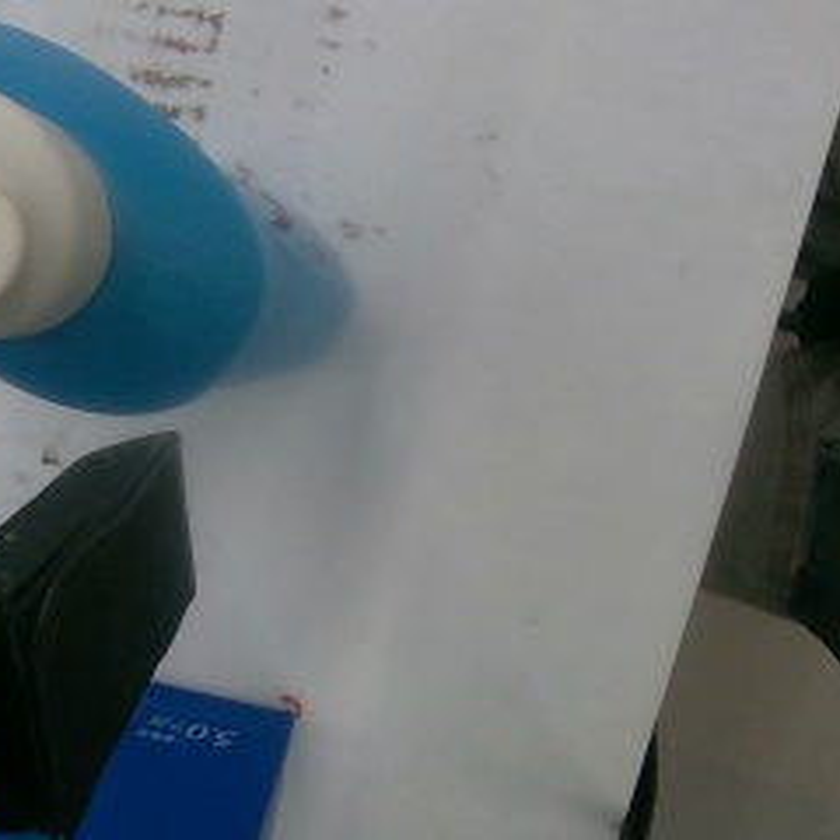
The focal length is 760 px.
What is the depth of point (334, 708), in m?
0.305
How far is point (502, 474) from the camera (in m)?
0.291
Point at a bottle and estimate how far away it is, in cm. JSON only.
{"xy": [43, 236], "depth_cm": 9.1}
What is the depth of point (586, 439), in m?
0.289
